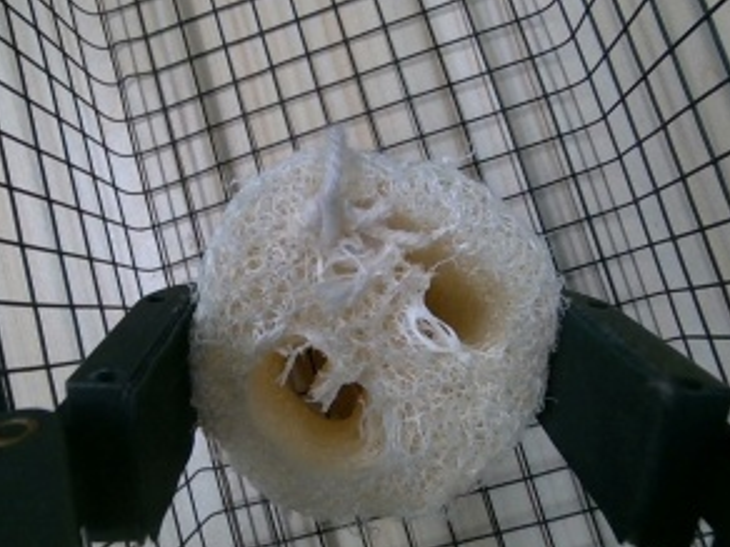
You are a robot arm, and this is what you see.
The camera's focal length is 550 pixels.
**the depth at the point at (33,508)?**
Roughly 4.7 cm

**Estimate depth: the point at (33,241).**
Roughly 17.6 cm

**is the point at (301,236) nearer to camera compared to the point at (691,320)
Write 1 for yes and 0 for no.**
1

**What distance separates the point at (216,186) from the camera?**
Roughly 17.4 cm

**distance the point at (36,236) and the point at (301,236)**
Roughly 14.6 cm

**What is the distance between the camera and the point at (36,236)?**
Roughly 17.6 cm

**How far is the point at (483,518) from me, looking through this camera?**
Roughly 16.1 cm

